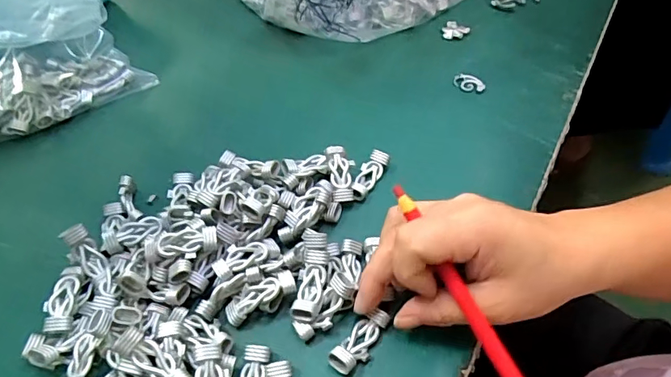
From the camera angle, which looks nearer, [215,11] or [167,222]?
[167,222]

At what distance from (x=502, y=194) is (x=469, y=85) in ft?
0.386

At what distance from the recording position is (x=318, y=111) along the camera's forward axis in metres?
0.408

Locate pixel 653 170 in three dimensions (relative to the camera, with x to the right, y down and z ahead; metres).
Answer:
(0.820, -0.047, 1.213)

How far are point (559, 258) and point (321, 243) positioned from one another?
13.9cm

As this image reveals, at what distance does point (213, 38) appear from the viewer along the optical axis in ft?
1.617

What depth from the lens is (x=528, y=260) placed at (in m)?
0.241

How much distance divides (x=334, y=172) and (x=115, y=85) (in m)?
0.237

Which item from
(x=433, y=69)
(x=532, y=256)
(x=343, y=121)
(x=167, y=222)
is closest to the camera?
(x=532, y=256)

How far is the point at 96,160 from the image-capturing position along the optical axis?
0.387 m

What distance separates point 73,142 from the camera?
1.315 ft

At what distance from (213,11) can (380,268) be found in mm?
388

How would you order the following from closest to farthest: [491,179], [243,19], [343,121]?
[491,179] → [343,121] → [243,19]

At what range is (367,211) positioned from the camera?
13.51 inches

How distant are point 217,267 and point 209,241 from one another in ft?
0.055

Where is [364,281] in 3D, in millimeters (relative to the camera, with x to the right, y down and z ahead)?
(17, 54, 271)

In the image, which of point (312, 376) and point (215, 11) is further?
point (215, 11)

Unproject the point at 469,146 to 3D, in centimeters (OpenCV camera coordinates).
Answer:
(10.8, -3.4, 37.9)

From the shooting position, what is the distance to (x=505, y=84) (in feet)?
1.380

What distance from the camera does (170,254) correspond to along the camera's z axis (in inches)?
11.46

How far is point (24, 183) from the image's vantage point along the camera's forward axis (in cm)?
37.0

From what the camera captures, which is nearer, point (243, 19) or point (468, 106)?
point (468, 106)
